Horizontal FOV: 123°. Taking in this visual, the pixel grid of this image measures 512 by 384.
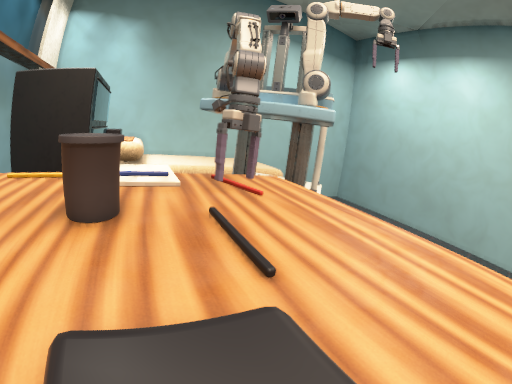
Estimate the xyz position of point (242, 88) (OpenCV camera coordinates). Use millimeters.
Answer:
(-28, -211, 456)

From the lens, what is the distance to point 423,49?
2414mm

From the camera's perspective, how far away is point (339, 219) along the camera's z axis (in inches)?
15.97

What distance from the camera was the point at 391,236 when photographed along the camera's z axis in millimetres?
345

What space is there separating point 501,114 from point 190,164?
11.706 feet

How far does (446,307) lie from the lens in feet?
0.531

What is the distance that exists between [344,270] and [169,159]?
92.44 inches

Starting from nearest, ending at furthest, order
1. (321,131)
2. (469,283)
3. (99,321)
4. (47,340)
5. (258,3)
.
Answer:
(47,340)
(99,321)
(469,283)
(321,131)
(258,3)

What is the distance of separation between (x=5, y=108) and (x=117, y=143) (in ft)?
7.400

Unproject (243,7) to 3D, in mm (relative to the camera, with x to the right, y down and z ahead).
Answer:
(-166, -2446, 2506)

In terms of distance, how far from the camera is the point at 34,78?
76.9cm

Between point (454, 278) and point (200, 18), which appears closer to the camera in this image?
point (454, 278)

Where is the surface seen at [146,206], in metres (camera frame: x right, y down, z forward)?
(-0.171, 0.023, 0.345)

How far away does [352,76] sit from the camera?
3.646 m

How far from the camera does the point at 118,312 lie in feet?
0.435

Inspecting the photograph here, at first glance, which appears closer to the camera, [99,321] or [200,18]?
[99,321]

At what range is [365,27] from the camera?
290.9 centimetres

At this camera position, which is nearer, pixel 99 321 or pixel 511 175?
pixel 99 321

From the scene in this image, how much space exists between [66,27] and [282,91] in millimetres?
2732

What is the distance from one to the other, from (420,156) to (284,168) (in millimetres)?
1997

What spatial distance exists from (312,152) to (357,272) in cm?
357.5

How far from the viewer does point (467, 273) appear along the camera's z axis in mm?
222

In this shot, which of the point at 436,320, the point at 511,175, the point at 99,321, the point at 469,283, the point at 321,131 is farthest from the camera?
the point at 511,175
